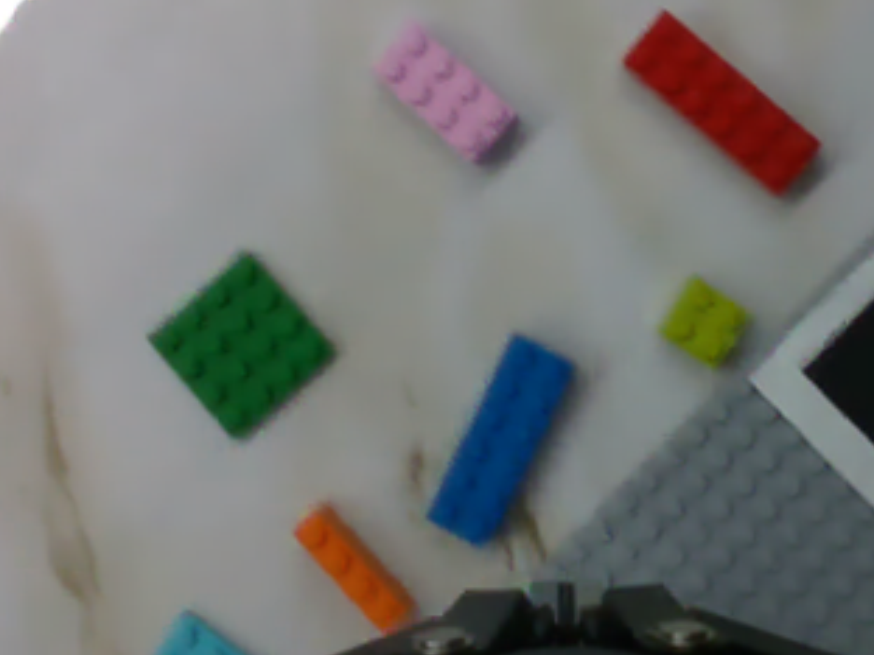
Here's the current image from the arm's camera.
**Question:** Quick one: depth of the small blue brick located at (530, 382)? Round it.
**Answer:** I'd estimate 30 cm.

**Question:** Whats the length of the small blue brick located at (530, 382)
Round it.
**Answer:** It measures roughly 5 cm.

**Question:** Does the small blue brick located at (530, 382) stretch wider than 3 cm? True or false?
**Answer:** False

